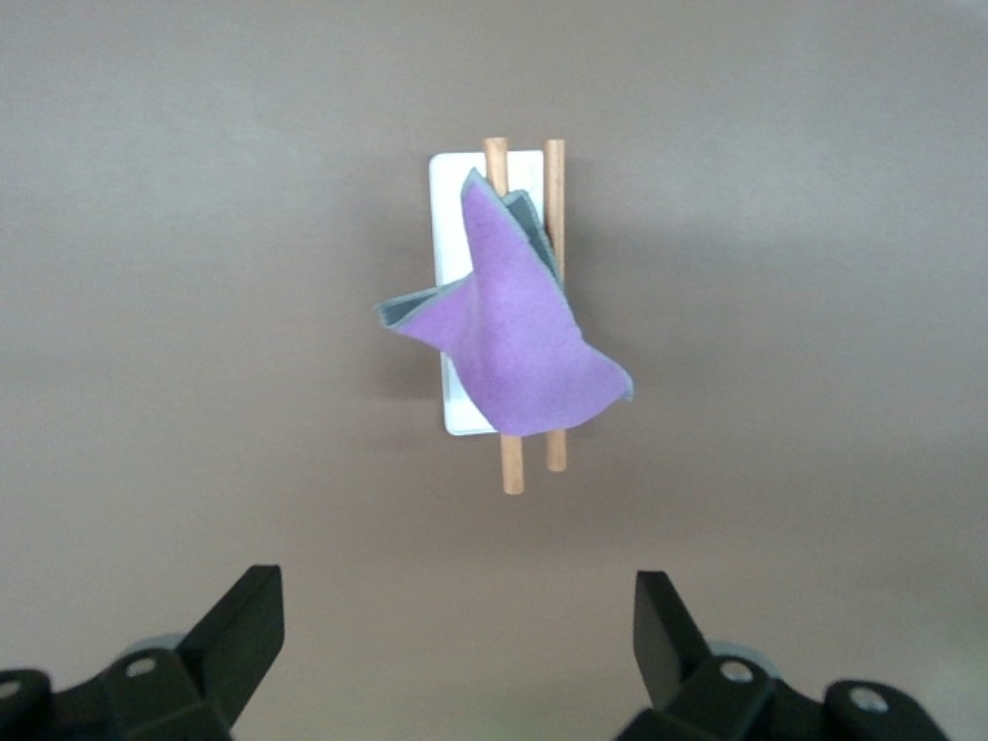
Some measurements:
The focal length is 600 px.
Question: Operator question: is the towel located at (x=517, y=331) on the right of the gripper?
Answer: yes

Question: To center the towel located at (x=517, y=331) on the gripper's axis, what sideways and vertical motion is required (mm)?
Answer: Shift 22 mm right and 72 mm up.

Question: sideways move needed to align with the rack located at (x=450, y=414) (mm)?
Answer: It's 34 mm left.

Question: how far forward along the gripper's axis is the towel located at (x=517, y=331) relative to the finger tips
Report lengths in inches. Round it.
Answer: Roughly 9 in ahead of the tips.

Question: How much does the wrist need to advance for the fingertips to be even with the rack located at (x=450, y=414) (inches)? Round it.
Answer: 15 in more.

